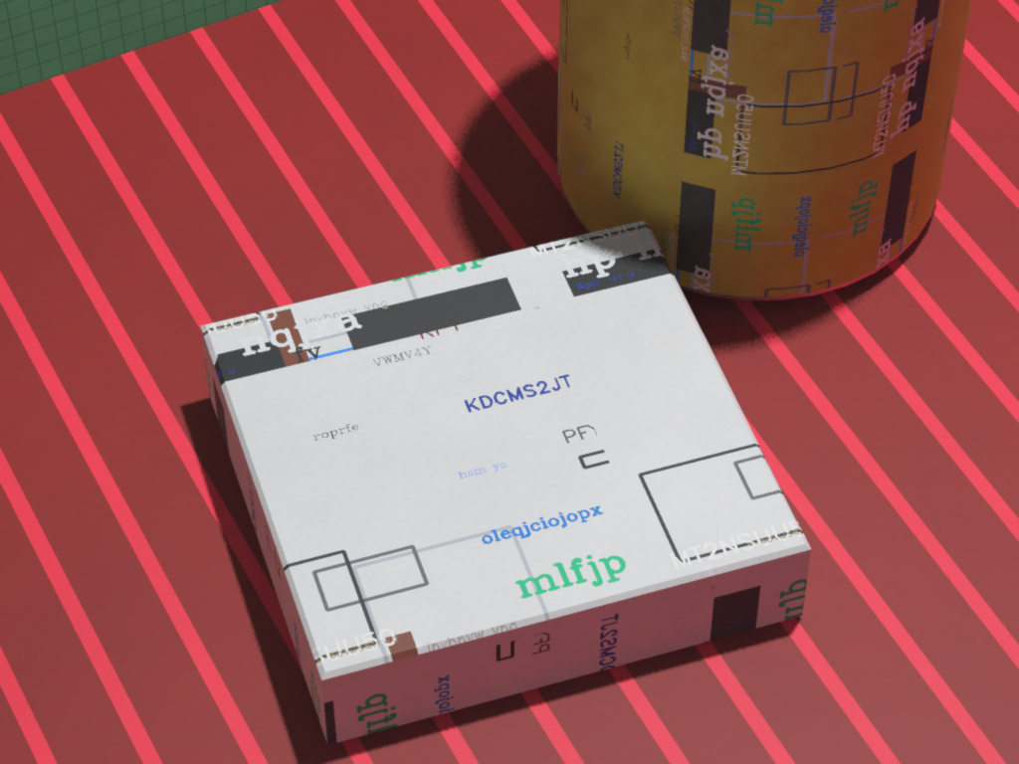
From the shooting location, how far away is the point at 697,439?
46.4 cm

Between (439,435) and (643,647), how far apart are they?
5.0 centimetres

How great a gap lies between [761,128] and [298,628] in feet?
0.39

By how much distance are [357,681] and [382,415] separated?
0.05m

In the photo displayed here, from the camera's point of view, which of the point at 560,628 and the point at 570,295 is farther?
the point at 570,295

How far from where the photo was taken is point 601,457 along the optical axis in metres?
0.46

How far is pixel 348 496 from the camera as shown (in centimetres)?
45.6

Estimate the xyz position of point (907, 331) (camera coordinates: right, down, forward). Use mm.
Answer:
(73, -9, 507)

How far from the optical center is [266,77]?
55.1 centimetres

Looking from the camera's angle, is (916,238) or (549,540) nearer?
(549,540)

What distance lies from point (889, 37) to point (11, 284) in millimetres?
170

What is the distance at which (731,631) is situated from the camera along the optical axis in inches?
18.11

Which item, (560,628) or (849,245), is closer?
(560,628)

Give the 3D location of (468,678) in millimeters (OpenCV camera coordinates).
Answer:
(-7, 48, 445)

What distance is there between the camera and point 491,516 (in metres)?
0.45

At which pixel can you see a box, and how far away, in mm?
[499,478], 458 mm

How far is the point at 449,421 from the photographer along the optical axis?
46.6cm

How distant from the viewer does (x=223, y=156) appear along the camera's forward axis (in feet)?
1.76
